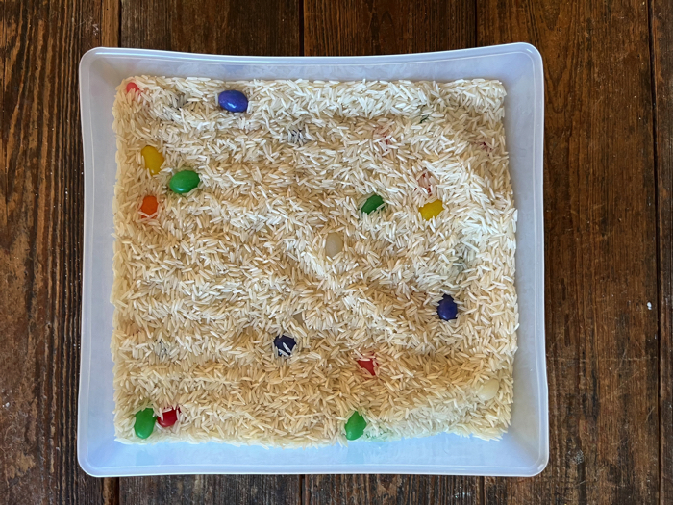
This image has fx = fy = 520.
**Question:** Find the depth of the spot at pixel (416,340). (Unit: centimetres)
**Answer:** Looks like 33.6 centimetres.

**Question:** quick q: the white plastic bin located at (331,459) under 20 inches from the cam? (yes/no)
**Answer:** yes

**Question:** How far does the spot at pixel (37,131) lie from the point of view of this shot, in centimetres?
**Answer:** About 35.0 centimetres.

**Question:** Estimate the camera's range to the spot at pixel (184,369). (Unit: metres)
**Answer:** It's 0.337 metres away.

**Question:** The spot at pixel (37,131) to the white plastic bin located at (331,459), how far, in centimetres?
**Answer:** 29.0 centimetres

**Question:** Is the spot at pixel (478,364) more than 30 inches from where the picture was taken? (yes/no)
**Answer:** no

